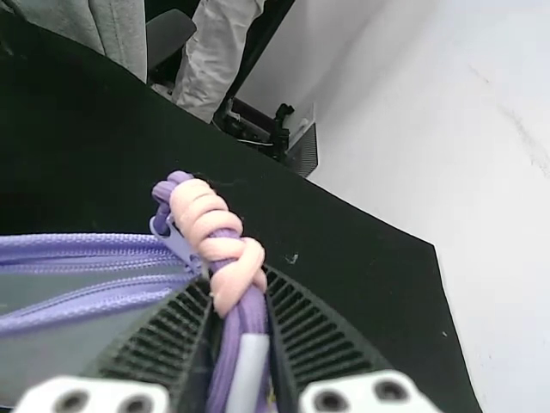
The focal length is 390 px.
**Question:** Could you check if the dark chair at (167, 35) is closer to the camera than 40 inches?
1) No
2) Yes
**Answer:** 2) Yes

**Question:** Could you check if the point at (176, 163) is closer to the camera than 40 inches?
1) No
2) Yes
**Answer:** 2) Yes

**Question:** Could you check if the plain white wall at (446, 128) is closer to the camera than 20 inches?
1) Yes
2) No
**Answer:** 2) No

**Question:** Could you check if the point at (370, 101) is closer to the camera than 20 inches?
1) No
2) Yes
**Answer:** 1) No

